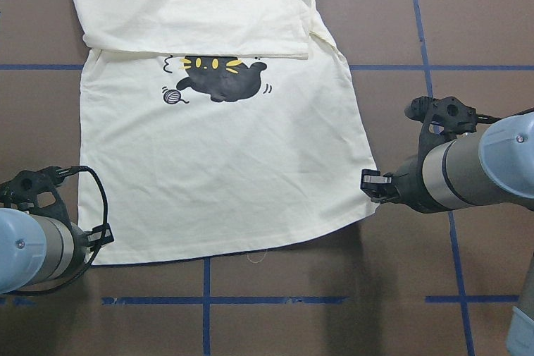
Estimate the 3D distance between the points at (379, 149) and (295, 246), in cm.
22.5
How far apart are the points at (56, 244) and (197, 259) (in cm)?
30.6
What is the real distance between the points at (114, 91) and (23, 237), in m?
0.462
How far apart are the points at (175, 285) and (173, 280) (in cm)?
0.8
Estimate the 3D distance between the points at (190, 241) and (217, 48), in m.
0.352
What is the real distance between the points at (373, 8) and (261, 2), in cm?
21.5
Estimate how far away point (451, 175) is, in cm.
50.8
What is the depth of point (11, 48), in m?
0.903
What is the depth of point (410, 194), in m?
0.590
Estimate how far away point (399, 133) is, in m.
0.860
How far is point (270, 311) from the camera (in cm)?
75.3
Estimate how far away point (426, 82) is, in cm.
89.4
